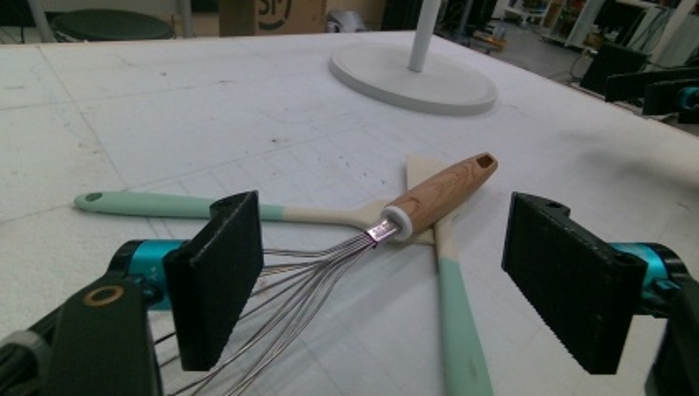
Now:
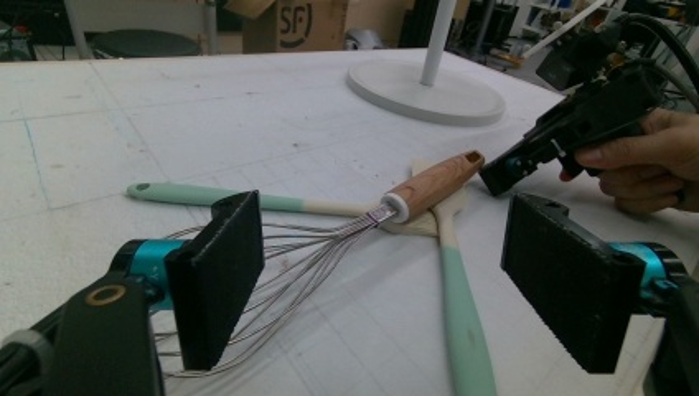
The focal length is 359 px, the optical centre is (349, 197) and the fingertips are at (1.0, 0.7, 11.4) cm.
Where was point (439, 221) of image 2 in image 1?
[436, 228]
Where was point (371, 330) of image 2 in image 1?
[367, 368]
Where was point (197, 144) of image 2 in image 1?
[161, 142]
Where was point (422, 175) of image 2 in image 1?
[428, 184]
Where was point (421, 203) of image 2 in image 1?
[426, 217]
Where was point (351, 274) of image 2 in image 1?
[345, 300]
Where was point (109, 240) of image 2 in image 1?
[49, 265]
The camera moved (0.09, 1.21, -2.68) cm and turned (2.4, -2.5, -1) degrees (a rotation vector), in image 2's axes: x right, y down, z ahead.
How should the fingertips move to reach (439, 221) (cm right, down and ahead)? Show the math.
In image 1: (436, 228)
Lens distortion: small
Corrected for the turn = (436, 228) rotated by (-2.4, 2.5, 1) degrees = (453, 245)
Parallax in y = 245 − 221 = 24 px
Pixels from centre = 245 − 197 = 48 px
Depth = (focal length × move down − pixels from centre × move ahead) ÷ parallax = (359 × 1.21 − 48 × (-2.68)) ÷ 24 = (434.39 − (-128.64)) ÷ 24 = 563.03 ÷ 24 = 23.5 cm
Right of the camera = (x − centre x) × depth ÷ focal length = (439 − 349) × 23.5 ÷ 359 = 5.9 cm
Down from the camera = (y − centre y) × depth ÷ focal length = (221 − 197) × 23.5 ÷ 359 = 1.6 cm
From the fingertips = (right, down, depth) − fingertips = (5.9, 1.6, 23.5) − (1.0, 0.7, 11.4) = (4.9, 0.9, 12.1) cm
Would closing now pinch that exact spot? no
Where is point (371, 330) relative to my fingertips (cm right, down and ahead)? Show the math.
In image 1: (367, 368)
Lens distortion: small
Corrected for the turn = (367, 368) rotated by (-2.4, 2.5, 1) degrees = (380, 388)
Parallax in y = 388 − 330 = 58 px
Pixels from centre = 388 − 197 = 191 px
Depth = (focal length × move down − pixels from centre × move ahead) ÷ parallax = (359 × 1.21 − 191 × (-2.68)) ÷ 58 = (434.39 − (-511.88)) ÷ 58 = 946.27 ÷ 58 = 16.3 cm
Right of the camera = (x − centre x) × depth ÷ focal length = (371 − 349) × 16.3 ÷ 359 = 1.0 cm
Down from the camera = (y − centre y) × depth ÷ focal length = (330 − 197) × 16.3 ÷ 359 = 6.0 cm
From the fingertips = (right, down, depth) − fingertips = (1.0, 6.0, 16.3) − (1.0, 0.7, 11.4) = (0.0, 5.3, 4.9) cm
Would closing now pinch that exact spot? no
